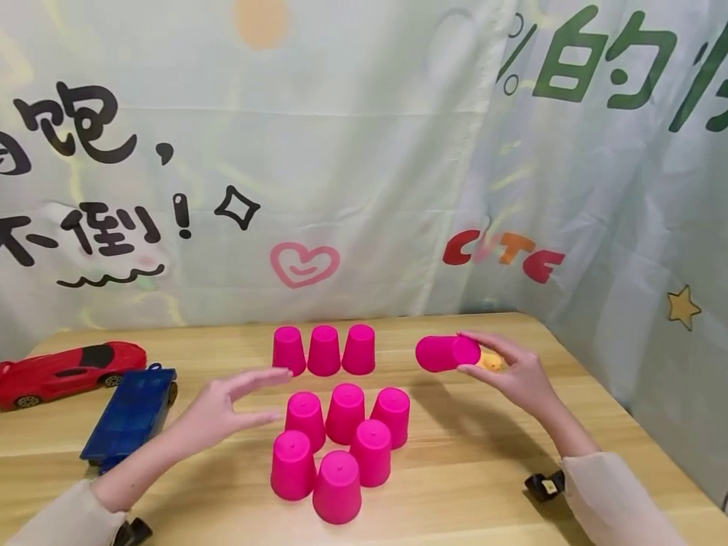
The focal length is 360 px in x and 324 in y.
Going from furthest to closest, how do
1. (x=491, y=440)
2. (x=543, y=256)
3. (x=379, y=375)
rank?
1. (x=543, y=256)
2. (x=379, y=375)
3. (x=491, y=440)

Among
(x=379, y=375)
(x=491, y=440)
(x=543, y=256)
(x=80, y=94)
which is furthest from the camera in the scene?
(x=543, y=256)

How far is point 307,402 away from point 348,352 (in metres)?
0.160

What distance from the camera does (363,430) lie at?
43.4 centimetres

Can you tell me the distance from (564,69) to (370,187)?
31.9 cm

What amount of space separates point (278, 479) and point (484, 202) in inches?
22.12

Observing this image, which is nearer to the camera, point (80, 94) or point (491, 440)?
point (80, 94)

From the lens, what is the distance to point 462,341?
0.482 metres

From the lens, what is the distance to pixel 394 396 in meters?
0.479

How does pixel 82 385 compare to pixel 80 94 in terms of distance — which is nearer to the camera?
pixel 80 94

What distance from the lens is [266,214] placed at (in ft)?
1.822

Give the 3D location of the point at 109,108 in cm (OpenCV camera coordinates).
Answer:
(-31.7, -22.8, 41.6)

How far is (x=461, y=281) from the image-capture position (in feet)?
2.407

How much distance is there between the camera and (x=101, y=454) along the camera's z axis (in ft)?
1.372

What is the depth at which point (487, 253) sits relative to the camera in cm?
72.5

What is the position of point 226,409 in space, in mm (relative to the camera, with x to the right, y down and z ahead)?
(-147, 162, 367)

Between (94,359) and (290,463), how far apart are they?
0.389 meters

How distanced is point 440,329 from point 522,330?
0.523 feet

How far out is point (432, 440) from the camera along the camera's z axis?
515 millimetres

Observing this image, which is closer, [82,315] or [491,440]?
[491,440]

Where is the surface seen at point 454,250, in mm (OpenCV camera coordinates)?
(169, -47, 687)

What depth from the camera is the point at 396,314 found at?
75.2cm

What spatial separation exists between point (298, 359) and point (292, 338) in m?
0.050
